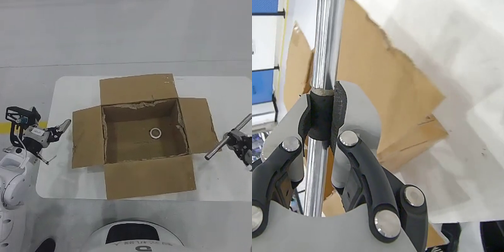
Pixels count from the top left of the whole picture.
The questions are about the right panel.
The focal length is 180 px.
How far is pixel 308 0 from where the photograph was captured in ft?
6.21

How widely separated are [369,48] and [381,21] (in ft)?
0.67

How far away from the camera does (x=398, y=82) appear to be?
0.21 m

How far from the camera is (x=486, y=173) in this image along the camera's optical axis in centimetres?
32.0

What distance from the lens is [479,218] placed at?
349 millimetres

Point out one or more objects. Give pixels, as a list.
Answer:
- shiny metal rod (331, 7)

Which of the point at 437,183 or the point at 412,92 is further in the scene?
the point at 437,183

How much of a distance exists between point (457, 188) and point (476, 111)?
142 millimetres

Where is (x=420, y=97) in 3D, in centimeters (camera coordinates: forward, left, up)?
(20.5, -4.2, 2.9)

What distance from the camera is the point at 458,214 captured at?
1.243 ft

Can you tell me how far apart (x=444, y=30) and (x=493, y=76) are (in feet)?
0.32

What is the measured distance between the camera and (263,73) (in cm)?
348.8

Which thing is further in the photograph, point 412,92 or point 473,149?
point 473,149

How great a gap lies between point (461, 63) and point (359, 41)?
16.1cm

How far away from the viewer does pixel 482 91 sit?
0.947ft

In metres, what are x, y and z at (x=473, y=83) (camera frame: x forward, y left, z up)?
(0.295, -0.135, 0.061)

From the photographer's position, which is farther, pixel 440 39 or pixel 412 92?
pixel 440 39

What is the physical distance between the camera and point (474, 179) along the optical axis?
338 millimetres
